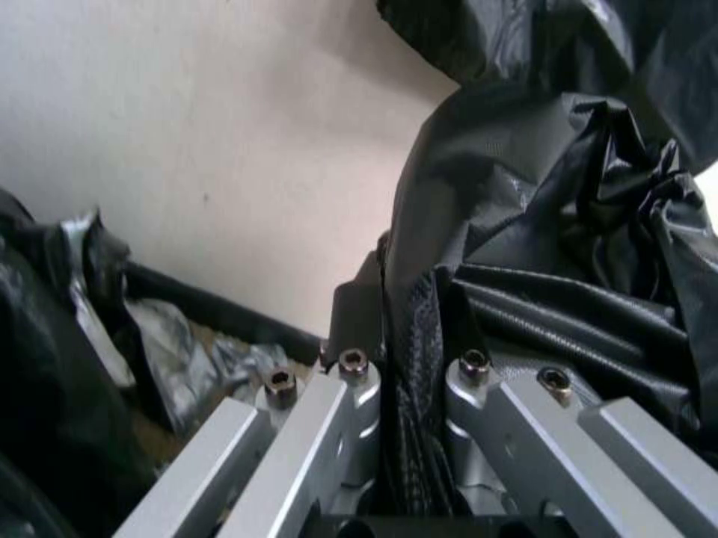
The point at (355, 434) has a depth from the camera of 0.094 m.
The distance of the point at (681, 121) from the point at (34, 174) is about 0.578 m.
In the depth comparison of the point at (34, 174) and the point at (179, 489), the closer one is the point at (179, 489).
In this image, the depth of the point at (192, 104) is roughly 0.321 m.
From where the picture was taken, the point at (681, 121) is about 0.286 m away.
